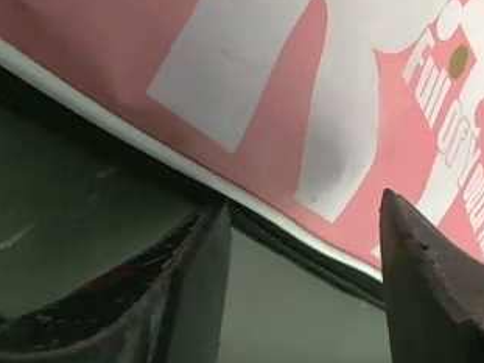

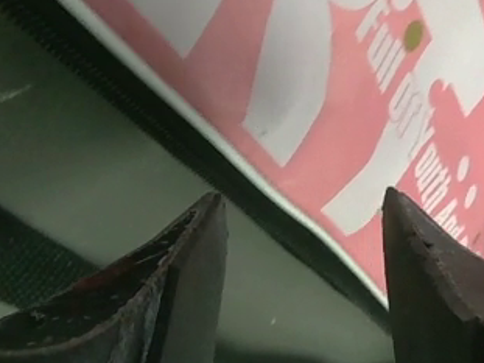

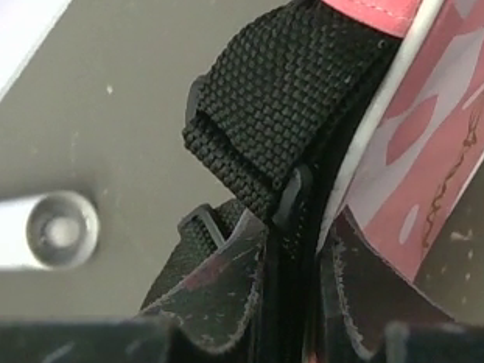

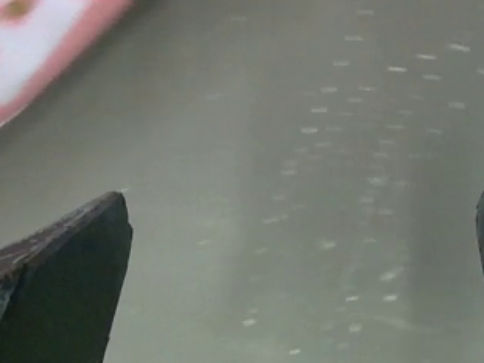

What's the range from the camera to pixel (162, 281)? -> Around 34.8 centimeters
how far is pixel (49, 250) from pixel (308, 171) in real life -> Around 21.7 centimeters
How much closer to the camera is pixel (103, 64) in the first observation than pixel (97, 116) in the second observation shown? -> 4.1 centimeters
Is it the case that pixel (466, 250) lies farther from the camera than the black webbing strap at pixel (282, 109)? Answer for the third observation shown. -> Yes
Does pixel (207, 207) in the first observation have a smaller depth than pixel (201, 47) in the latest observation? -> Yes
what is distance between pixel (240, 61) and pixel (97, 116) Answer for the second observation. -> Around 3.8 centimeters
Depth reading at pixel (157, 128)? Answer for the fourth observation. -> Around 36.6 centimeters
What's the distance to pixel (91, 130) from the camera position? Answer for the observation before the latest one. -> Around 57.1 centimeters
